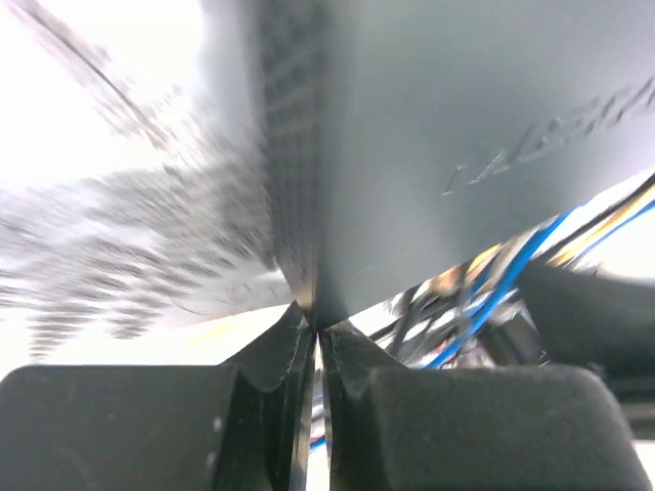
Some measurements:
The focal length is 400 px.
[INFO] the spot at pixel <529, 120> distance from the spot at pixel <373, 354> (millimetres): 64
[INFO] depth to the spot at pixel <507, 271> (millimetres): 223
[INFO] the spot at pixel <287, 21> → the spot at pixel <548, 277> length (millimetres): 202
